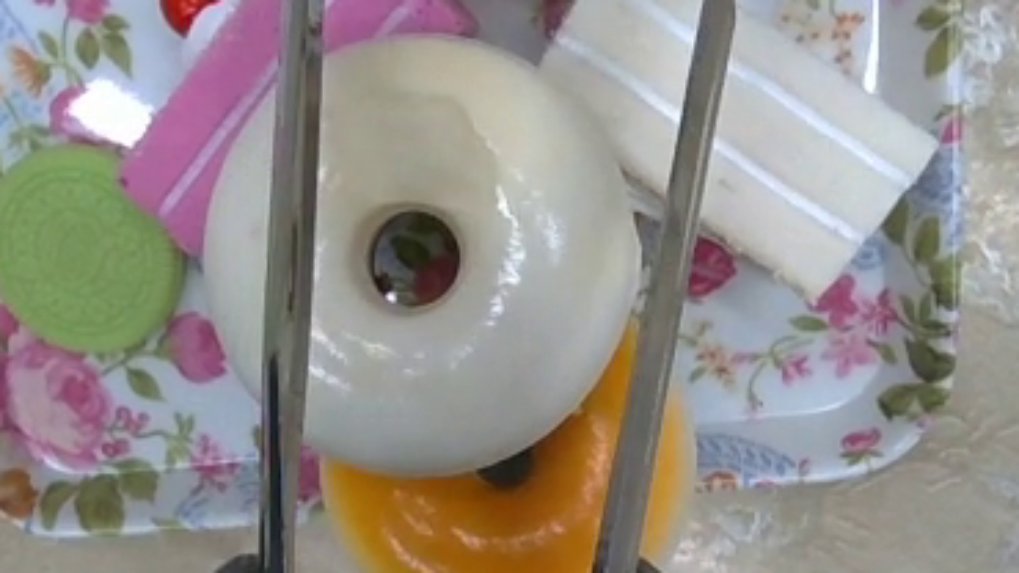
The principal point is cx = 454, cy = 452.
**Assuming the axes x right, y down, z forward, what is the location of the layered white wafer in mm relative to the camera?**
47, -62, 180

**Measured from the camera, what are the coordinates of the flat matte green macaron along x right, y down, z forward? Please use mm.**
-78, -43, 227

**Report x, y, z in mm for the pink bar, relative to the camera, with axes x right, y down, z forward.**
-37, -68, 190

